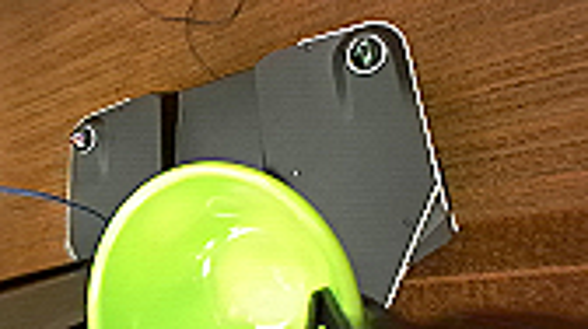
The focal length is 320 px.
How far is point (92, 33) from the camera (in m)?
0.930
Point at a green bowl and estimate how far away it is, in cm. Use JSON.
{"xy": [218, 253], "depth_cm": 16.3}
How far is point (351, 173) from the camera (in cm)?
42.4
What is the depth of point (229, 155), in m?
0.540
